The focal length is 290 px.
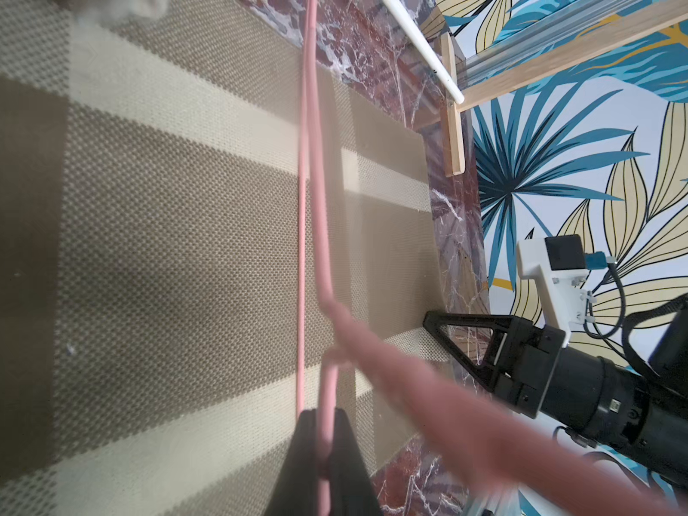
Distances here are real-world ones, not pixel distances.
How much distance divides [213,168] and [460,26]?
0.648 metres

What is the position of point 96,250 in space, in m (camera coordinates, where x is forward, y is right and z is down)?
(0.098, -0.091, -0.002)

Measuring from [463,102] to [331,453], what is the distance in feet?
1.771

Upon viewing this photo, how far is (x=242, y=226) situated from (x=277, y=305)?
4.6 cm

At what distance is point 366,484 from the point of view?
2.54 inches

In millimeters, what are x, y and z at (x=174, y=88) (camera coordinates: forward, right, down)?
(125, -78, -72)

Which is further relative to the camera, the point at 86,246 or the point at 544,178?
the point at 544,178

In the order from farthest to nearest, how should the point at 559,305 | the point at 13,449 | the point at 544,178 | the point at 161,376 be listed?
the point at 544,178 > the point at 559,305 > the point at 161,376 > the point at 13,449

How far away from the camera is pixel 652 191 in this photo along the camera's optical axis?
1.676ft

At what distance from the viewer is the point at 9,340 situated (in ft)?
0.259

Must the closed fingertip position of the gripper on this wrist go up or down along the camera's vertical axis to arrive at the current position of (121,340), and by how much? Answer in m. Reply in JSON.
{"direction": "up", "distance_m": 0.021}

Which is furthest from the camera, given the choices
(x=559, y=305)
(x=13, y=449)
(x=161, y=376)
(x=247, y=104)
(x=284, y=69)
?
(x=559, y=305)

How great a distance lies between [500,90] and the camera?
461mm

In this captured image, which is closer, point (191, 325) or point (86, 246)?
point (86, 246)

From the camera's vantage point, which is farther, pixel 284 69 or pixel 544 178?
pixel 544 178

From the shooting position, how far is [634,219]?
0.522 metres

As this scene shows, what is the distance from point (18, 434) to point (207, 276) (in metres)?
0.076

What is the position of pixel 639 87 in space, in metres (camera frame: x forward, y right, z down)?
(0.528, 0.493, -0.269)

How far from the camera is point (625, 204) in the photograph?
529 mm

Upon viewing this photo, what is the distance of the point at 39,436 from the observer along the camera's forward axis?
0.082 metres

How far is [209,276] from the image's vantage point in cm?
13.4

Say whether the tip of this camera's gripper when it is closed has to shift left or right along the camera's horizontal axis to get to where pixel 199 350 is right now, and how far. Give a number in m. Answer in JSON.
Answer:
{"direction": "left", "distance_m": 0.059}

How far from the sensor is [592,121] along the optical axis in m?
0.561

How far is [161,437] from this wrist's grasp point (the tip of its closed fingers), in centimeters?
6.9

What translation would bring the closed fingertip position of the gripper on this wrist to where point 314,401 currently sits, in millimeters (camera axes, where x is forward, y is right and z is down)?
(86, -11, 34)

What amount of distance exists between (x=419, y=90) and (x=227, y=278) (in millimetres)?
378

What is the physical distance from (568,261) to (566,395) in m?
0.101
